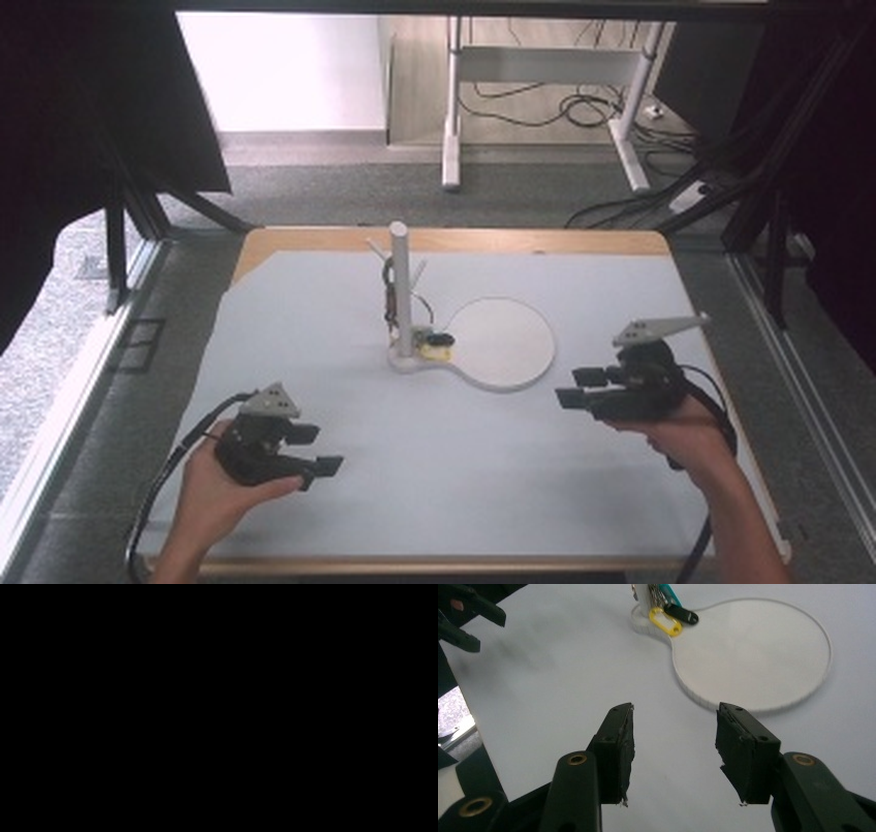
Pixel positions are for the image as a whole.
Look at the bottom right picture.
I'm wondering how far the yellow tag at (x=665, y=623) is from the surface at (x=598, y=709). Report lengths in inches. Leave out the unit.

5.7

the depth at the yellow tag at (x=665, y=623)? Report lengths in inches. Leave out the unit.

11.8

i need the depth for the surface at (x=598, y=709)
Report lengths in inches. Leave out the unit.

10.8

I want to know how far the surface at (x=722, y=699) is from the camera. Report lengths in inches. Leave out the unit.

9.0

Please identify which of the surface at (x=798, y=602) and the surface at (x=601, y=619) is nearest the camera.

surface at (x=798, y=602)

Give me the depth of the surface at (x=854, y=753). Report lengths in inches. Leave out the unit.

7.6

